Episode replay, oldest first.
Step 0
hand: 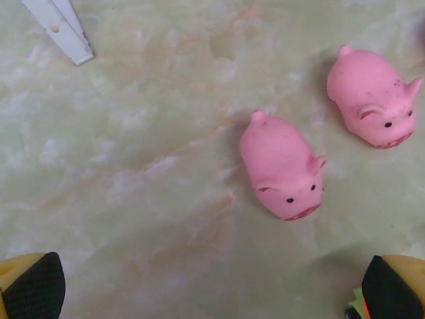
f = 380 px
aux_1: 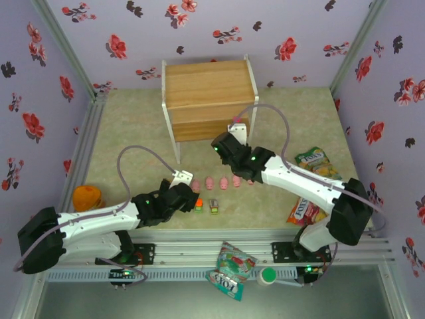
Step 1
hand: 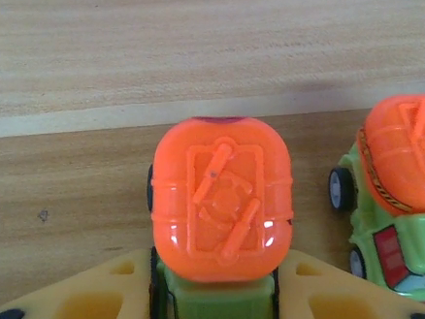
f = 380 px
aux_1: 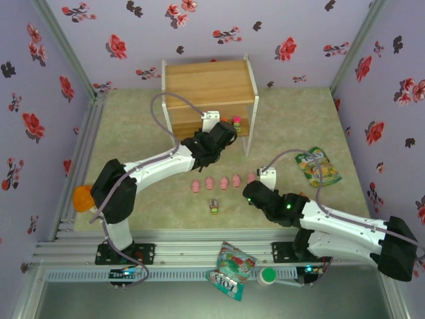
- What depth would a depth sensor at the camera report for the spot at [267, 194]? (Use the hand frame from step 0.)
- approximately 16.4 cm
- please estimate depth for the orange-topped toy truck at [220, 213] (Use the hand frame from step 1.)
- approximately 6.5 cm
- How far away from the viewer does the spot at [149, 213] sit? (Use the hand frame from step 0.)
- approximately 18.9 cm
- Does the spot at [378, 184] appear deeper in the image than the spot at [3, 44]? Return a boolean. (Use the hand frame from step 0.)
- false
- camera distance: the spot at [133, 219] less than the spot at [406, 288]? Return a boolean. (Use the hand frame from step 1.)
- false
